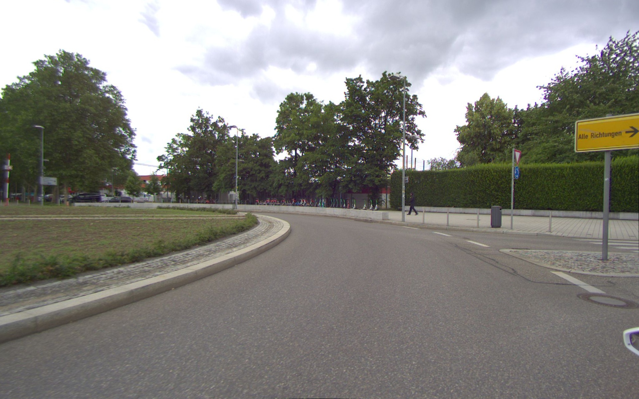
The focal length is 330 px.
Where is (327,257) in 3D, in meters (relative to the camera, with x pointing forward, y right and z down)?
(7.35, 0.12, 1.21)

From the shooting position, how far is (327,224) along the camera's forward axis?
50.9ft

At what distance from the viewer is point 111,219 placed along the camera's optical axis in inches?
446

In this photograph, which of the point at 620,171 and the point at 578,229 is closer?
the point at 578,229

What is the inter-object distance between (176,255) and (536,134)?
37.3 m

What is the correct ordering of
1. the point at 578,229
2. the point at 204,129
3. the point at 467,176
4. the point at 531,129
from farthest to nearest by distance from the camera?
the point at 204,129
the point at 531,129
the point at 467,176
the point at 578,229

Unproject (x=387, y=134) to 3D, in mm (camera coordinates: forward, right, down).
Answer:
(32576, 6474, -6405)

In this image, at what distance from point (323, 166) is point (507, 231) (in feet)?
93.7

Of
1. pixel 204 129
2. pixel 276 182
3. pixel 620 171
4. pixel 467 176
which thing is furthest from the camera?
pixel 204 129

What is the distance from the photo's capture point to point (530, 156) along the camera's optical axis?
28733mm

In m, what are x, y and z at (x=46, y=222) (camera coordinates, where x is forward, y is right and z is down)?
(9.56, -8.05, 0.59)

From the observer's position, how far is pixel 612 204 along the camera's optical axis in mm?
22681

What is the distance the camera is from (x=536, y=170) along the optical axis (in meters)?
25.4

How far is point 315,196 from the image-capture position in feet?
153

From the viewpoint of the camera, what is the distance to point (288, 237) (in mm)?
10420

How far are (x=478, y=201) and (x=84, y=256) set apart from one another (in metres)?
28.6

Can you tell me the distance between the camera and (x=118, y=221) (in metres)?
10.7

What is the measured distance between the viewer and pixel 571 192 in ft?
78.7

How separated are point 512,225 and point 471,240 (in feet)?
19.7

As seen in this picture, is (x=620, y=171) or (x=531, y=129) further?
(x=531, y=129)

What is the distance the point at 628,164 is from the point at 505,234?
53.1ft

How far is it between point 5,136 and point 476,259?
65.1 m
